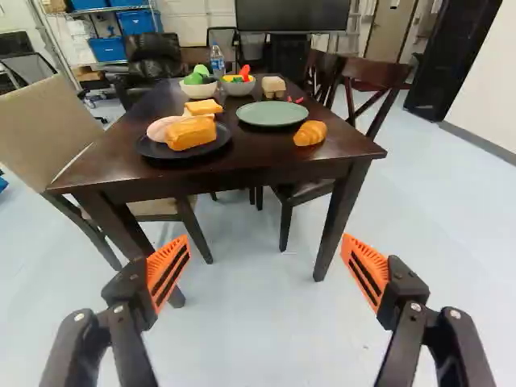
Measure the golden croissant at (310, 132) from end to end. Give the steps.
Actual size ~ 7.2 cm
Edge pixels: (310, 120), (310, 146)
Size in pixels = 146 - 120 = 26 px
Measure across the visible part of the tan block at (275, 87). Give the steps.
Actual size ~ 10.8 cm
Edge pixels: (261, 87), (285, 87)
Size in pixels = 285 - 261 = 24 px
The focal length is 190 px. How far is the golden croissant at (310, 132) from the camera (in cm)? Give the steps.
Distance from the camera = focal length * actual size / size in pixels = 190 * 7.2 / 26 = 52.6 cm
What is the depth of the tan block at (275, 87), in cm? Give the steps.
Distance from the camera = focal length * actual size / size in pixels = 190 * 10.8 / 24 = 85.5 cm
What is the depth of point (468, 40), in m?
2.061
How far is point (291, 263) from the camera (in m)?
1.054
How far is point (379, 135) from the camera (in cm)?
235.7
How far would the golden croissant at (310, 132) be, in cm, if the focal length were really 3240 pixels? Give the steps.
Distance from the camera = focal length * actual size / size in pixels = 3240 * 7.2 / 26 = 897.2 cm
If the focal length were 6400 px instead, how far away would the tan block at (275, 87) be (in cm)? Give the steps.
Distance from the camera = focal length * actual size / size in pixels = 6400 * 10.8 / 24 = 2880.0 cm
